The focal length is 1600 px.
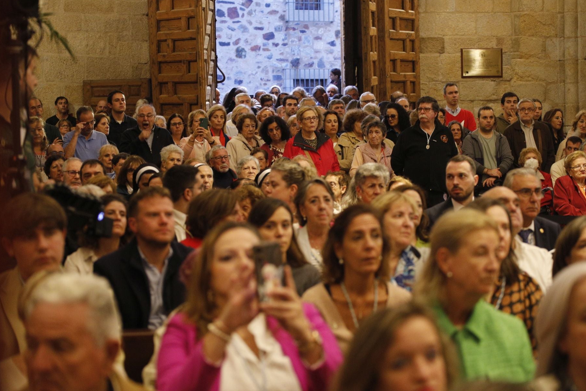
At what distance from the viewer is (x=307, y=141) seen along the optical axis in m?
16.4

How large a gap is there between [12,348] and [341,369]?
128 centimetres

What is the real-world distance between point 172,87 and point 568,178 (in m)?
8.10

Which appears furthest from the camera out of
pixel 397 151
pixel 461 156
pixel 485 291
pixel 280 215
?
pixel 397 151

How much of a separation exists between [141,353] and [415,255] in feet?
9.67

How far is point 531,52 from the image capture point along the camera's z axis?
86.7 ft

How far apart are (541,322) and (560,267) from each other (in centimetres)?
292

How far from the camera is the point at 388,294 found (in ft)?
21.1

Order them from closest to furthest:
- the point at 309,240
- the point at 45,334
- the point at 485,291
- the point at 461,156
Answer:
the point at 45,334, the point at 485,291, the point at 309,240, the point at 461,156

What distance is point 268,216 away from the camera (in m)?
7.91

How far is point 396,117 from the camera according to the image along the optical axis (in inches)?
767

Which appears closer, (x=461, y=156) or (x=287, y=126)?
(x=461, y=156)

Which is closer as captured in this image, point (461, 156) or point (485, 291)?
point (485, 291)

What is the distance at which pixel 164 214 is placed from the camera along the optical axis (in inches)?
305

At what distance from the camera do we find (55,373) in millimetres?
4005

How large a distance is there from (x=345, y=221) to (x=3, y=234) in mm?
4141

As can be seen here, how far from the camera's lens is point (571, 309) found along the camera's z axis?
4.62 metres

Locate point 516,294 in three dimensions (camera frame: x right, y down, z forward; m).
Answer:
(0.96, 0.43, 6.89)

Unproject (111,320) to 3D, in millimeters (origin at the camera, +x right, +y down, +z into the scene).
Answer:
(-486, 332, 4279)

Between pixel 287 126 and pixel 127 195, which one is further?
pixel 287 126

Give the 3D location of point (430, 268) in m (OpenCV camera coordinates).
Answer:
(0.50, 0.27, 5.86)

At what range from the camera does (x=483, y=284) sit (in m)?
5.63

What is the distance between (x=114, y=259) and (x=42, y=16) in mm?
3005
